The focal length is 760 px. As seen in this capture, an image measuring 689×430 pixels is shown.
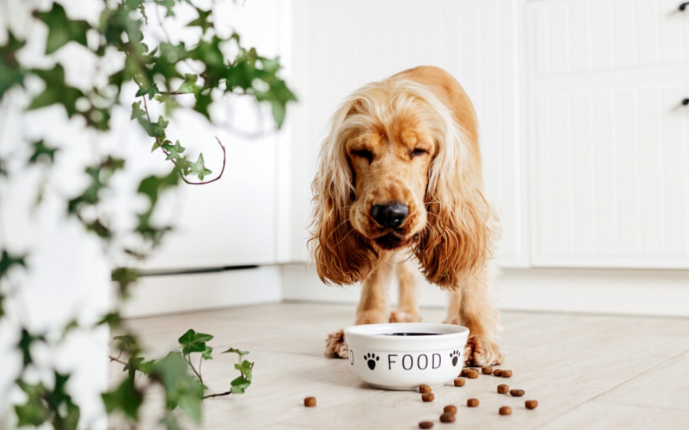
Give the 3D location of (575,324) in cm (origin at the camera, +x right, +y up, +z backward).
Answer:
(73, -35, -240)

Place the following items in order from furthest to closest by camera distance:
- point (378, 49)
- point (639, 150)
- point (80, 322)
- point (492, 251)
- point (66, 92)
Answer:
point (378, 49) > point (639, 150) > point (492, 251) > point (80, 322) > point (66, 92)

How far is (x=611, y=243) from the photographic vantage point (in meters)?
2.61

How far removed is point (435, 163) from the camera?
174 centimetres

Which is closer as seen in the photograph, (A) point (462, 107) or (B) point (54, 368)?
(B) point (54, 368)

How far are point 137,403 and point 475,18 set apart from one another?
8.11 ft

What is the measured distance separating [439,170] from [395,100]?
19 cm

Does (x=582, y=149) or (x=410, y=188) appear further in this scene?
(x=582, y=149)

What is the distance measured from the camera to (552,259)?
271cm

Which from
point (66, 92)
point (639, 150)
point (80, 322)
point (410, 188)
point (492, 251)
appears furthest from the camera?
point (639, 150)

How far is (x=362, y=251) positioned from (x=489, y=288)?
356 millimetres

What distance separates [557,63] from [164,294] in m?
1.64

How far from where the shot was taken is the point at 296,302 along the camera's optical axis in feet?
10.6

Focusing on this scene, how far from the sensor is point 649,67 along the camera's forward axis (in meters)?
2.56

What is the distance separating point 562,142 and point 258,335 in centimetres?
130

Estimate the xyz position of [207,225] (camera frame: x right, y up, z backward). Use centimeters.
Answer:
(-50, -4, -280)

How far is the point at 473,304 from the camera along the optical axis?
1838mm

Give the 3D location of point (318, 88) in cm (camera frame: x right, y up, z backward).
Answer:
(-11, 53, -319)

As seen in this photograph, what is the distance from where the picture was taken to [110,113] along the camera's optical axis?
2.41ft

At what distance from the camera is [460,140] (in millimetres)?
1783

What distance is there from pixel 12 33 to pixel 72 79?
172 mm

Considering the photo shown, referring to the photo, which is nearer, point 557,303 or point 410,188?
point 410,188

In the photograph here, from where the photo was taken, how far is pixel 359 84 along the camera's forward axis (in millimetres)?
3092
